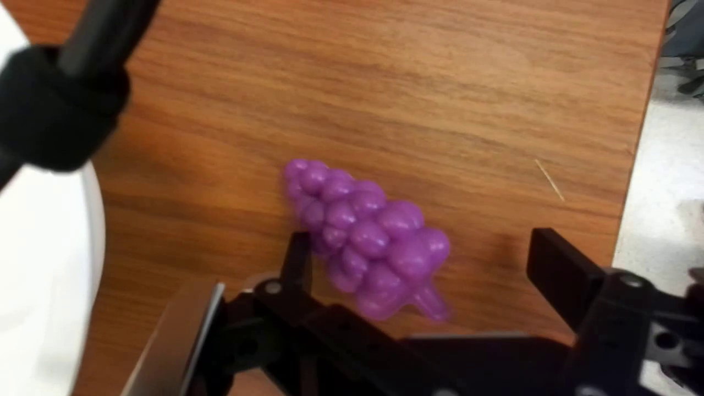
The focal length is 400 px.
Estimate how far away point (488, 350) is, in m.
0.091
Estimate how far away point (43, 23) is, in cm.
18.6
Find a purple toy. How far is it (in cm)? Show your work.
Location: (382, 252)
Opposite edges: (290, 161), (446, 317)
Apparent size = sqrt((446 - 290)**2 + (317 - 161)**2) = 221 px
True size ~ 9.5 cm
Depth = focal length * true size / apparent size = 400 * 9.5 / 221 = 17.2 cm
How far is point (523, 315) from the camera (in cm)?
18.1
